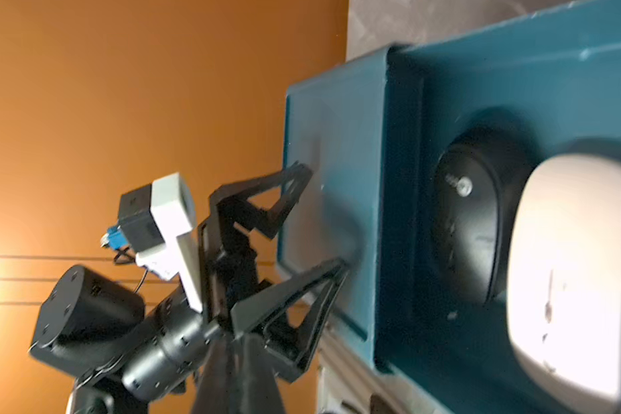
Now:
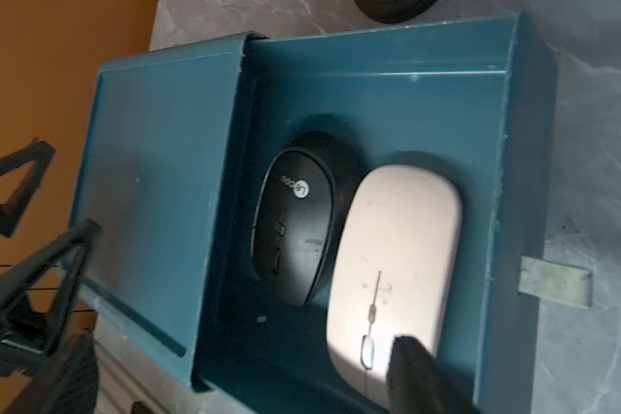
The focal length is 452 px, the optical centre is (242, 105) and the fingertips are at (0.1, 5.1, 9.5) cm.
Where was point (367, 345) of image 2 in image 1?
[547, 345]
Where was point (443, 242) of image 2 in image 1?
[620, 236]
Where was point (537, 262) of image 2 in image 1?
out of view
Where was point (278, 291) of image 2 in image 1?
[458, 287]
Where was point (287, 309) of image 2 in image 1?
[472, 307]
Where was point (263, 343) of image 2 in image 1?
[457, 340]
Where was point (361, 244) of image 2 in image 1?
[530, 240]
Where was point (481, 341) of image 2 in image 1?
out of view
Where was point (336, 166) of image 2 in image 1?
[499, 161]
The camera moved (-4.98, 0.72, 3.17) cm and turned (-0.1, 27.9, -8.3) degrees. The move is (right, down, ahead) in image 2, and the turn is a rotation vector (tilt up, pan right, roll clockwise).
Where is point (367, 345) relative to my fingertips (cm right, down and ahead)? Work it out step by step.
In image 1: (547, 345)
Lens distortion: small
Without the rotation = (547, 345) rotated by (0.1, -27.9, 8.3) degrees = (261, 328)
Shift in x = 261 − 367 = -106 px
Pixels from centre = 261 − 242 = 19 px
Depth = (focal length × move right − pixels from centre × move ahead) ÷ shift = (452 × (-4.98) − 19 × 3.17) ÷ (-106) = (-2250.96 − 60.23) ÷ (-106) = -2311.19 ÷ (-106) = 21.8 cm
Right of the camera ≈ 6.0 cm
Down from the camera ≈ 10.8 cm
Offset = (right, down, depth) − fingertips = (6.0, 10.8, 21.8) − (0.1, 5.1, 9.5) = (5.9, 5.7, 12.3) cm
Would closing now pinch that exact spot? no
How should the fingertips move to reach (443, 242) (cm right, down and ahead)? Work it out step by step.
In image 1: (620, 236)
Lens distortion: small
Without the rotation = (620, 236) rotated by (0.1, -27.9, 8.3) degrees = (322, 236)
Shift in x = 322 − 443 = -121 px
Pixels from centre = 322 − 242 = 80 px
Depth = (focal length × move right − pixels from centre × move ahead) ÷ shift = (452 × (-4.98) − 80 × 3.17) ÷ (-121) = (-2250.96 − 253.6) ÷ (-121) = -2504.56 ÷ (-121) = 20.7 cm
Right of the camera ≈ 9.2 cm
Down from the camera ≈ 5.9 cm
Offset = (right, down, depth) − fingertips = (9.2, 5.9, 20.7) − (0.1, 5.1, 9.5) = (9.1, 0.8, 11.2) cm
Would closing now pinch that exact spot? no
